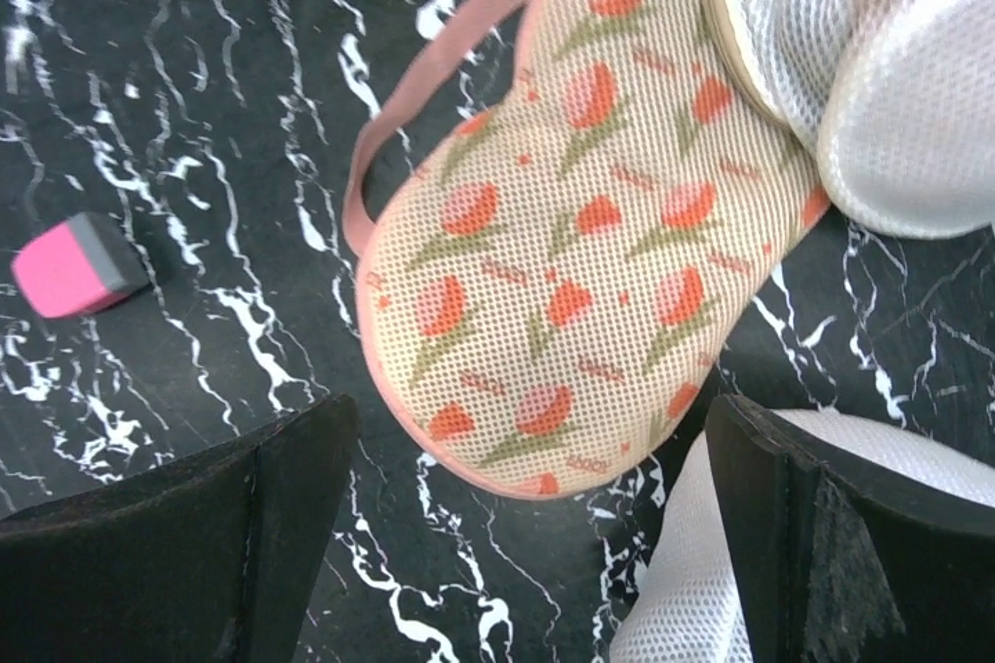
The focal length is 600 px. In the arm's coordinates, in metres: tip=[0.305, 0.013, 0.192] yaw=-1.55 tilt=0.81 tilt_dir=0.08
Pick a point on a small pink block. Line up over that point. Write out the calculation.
Small pink block: pixel (76, 268)
Going straight down, the gripper lands at: (556, 355)
Error right in the image ≈ -0.249 m
Error up in the image ≈ 0.042 m
Image right, in the arm's axes = (cos(yaw), sin(yaw)) = (cos(-1.55), sin(-1.55)) = (0.021, -1.000)
Image up, in the arm's axes = (-sin(yaw), cos(yaw)) = (1.000, 0.021)
Move = error right × image right + error up × image up = -0.249 × (0.021, -1.000) + 0.042 × (1.000, 0.021) = (0.037, 0.250) m
Goal = tip + move = (0.305, 0.013) + (0.037, 0.250) = (0.342, 0.263) m
Length of the move = √(0.037² + 0.250²) = 0.253 m
Lined up already (within 0.02 m)? 0.253 ≥ 0.02, so no
